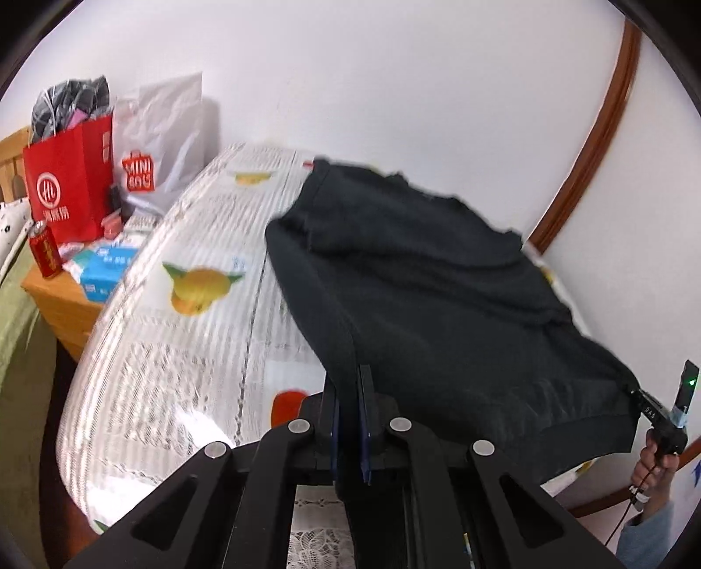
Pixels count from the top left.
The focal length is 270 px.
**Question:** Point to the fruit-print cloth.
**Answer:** (184, 350)

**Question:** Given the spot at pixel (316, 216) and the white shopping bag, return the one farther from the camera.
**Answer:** In terms of distance to the camera, between the spot at pixel (316, 216) and the white shopping bag the larger belongs to the white shopping bag.

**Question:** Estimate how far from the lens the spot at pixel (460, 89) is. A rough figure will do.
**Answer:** From where the picture was taken, the spot at pixel (460, 89) is about 0.45 m away.

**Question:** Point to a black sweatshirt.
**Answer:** (438, 298)

